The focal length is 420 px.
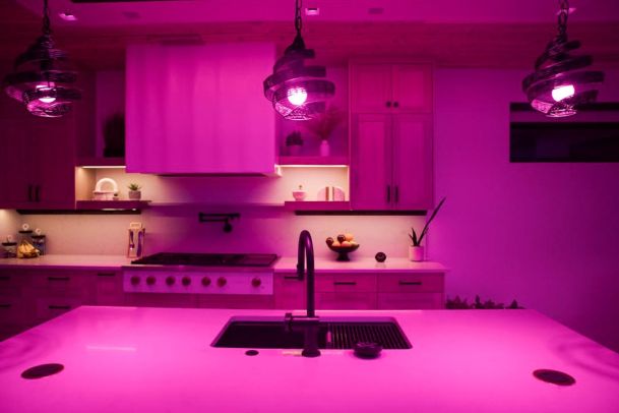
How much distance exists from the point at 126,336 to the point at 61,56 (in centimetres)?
114

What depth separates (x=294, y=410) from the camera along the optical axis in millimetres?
1051

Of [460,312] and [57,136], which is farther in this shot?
[57,136]

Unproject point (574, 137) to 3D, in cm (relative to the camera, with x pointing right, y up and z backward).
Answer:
(258, 67, -405)

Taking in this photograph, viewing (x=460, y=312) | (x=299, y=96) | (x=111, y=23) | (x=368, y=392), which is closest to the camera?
(x=368, y=392)

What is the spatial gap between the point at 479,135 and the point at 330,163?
1.51 m

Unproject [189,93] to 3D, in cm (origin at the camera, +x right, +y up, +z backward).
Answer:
(-103, 97, -357)

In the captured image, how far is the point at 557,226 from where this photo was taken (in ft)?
13.1

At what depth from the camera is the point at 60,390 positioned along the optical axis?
3.79 ft

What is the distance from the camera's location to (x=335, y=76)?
4000mm

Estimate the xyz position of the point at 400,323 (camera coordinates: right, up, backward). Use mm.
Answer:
(393, -505, -1787)

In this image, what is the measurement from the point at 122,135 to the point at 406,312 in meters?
3.11

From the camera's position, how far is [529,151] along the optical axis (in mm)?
4070

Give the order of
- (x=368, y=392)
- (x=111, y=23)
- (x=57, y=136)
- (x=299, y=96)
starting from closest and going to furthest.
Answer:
(x=368, y=392), (x=299, y=96), (x=111, y=23), (x=57, y=136)

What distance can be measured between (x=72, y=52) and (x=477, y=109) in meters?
3.69

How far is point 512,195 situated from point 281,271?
7.78ft

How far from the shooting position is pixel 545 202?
157 inches

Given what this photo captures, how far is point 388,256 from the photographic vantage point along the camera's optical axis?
397 cm

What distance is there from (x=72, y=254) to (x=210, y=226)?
141 centimetres

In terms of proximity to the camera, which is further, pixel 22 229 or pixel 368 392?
pixel 22 229

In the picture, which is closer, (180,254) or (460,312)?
(460,312)

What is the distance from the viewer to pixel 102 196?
3.81 metres

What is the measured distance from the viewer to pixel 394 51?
11.7ft
